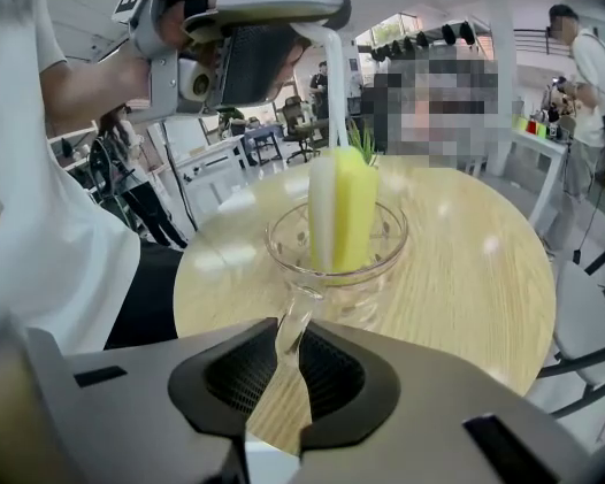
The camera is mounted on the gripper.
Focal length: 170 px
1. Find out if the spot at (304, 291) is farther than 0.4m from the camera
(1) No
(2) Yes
1
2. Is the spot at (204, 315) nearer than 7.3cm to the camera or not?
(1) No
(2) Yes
1
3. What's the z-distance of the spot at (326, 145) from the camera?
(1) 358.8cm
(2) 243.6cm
2
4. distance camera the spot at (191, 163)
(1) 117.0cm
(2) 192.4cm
1
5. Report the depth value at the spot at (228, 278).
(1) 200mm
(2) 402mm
1
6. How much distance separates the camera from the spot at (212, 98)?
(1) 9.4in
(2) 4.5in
2
